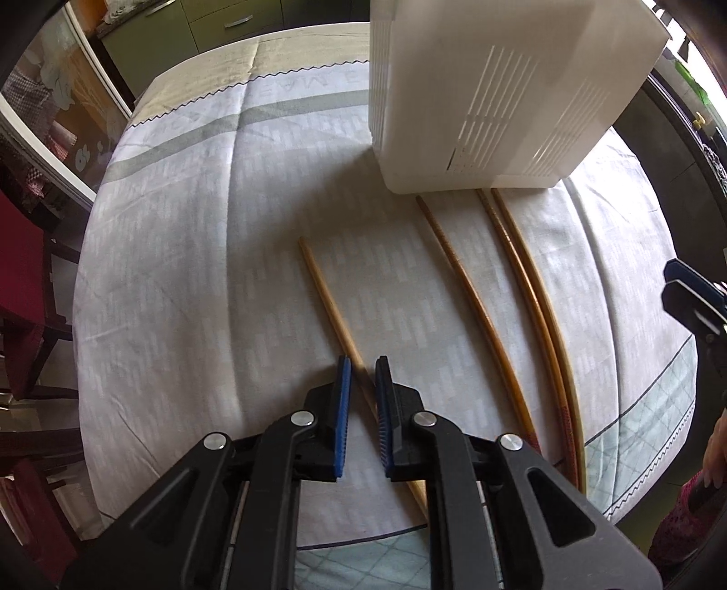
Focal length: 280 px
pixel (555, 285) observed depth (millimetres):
143
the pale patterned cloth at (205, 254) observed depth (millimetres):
141
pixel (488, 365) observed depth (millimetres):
131
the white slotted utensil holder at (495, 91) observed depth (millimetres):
79
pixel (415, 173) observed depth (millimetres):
131
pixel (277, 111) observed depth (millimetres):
169
